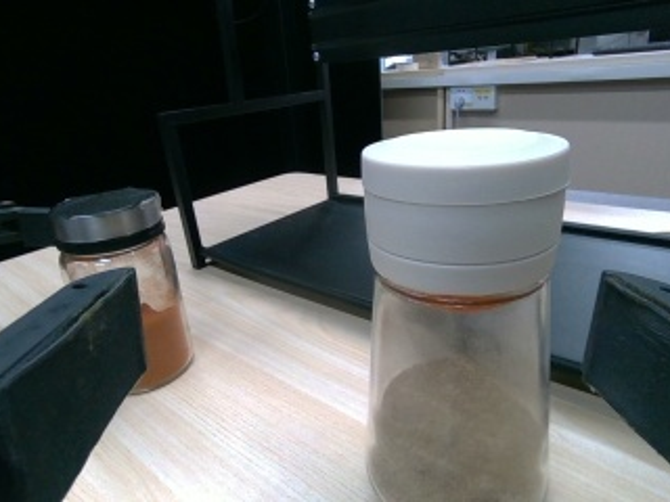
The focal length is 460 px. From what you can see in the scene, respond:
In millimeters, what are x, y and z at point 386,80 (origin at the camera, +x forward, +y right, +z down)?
(1827, 204, -683)

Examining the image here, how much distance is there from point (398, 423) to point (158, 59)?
1423 millimetres

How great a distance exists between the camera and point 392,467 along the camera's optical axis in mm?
155

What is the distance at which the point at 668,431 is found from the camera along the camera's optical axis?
0.08 m

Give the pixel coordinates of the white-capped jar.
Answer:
(457, 314)

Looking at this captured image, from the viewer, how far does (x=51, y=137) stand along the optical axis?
1137 mm

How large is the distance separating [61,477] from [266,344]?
0.669 feet

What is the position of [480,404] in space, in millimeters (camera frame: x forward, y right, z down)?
(133, 42, 45)

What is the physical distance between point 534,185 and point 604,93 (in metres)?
1.59

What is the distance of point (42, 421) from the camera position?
6.0 centimetres

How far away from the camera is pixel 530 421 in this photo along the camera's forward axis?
0.461ft

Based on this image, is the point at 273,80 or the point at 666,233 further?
the point at 273,80

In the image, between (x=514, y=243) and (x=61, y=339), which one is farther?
(x=514, y=243)

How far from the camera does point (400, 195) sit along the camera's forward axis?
0.11 meters

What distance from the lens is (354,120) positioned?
1.53 metres

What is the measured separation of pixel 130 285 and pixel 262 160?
1657 mm

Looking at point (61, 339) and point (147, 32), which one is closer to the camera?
point (61, 339)

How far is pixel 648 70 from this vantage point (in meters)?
1.32
